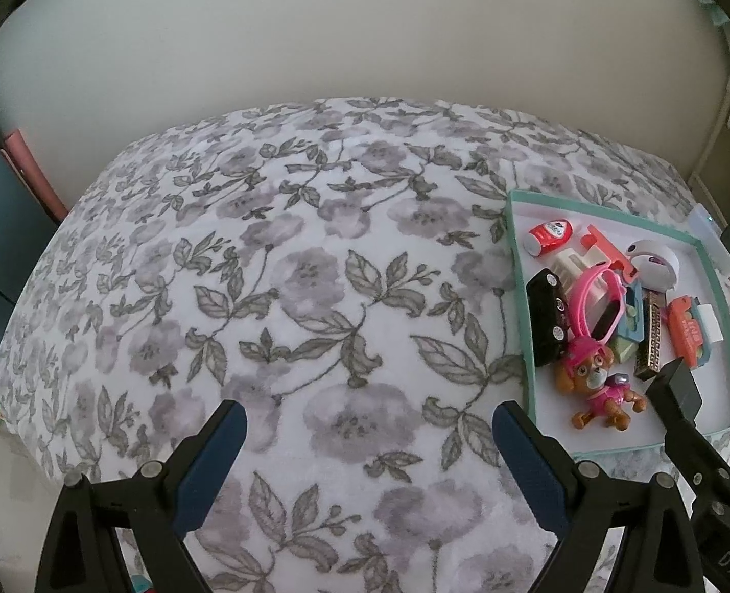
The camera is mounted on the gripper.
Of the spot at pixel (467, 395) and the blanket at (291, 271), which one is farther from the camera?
The blanket at (291, 271)
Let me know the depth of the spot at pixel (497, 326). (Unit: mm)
~225 mm
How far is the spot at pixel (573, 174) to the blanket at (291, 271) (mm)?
~346 mm
